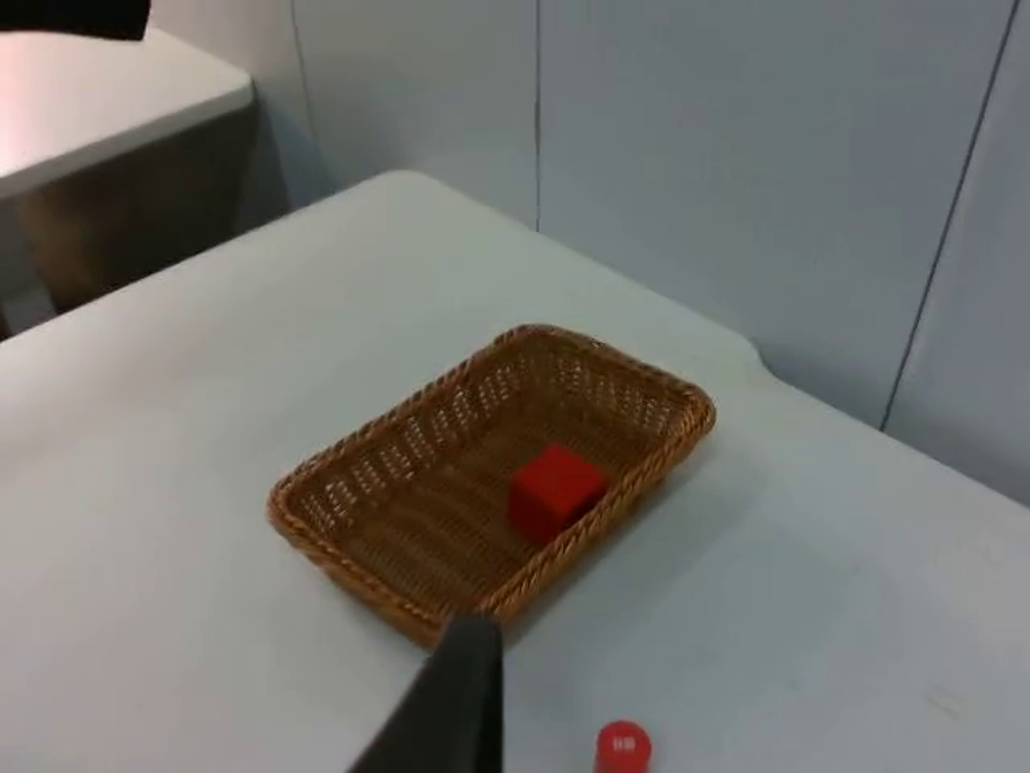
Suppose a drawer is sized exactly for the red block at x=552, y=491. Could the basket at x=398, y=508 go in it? No
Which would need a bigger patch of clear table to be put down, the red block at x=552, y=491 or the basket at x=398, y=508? The basket
